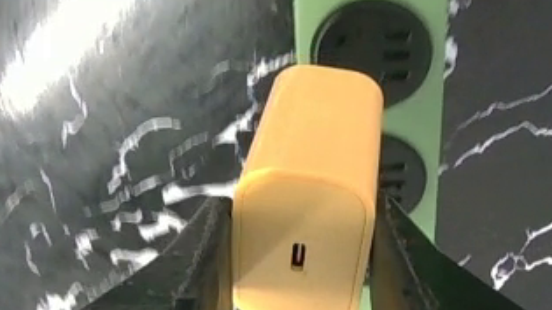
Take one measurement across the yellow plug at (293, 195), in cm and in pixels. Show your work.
Real size ~ 2.6 cm
Endpoints: (234, 189), (374, 204)
Apparent size = sqrt((374 - 234)**2 + (204 - 189)**2) = 141 px
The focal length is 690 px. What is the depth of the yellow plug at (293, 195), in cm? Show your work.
Depth = focal length * real size / apparent size = 690 * 2.6 / 141 = 12.7 cm
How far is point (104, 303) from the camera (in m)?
0.086
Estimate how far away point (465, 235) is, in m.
0.275
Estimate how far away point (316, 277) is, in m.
0.130
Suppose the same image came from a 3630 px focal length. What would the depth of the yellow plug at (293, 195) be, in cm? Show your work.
Depth = focal length * real size / apparent size = 3630 * 2.6 / 141 = 66.9 cm
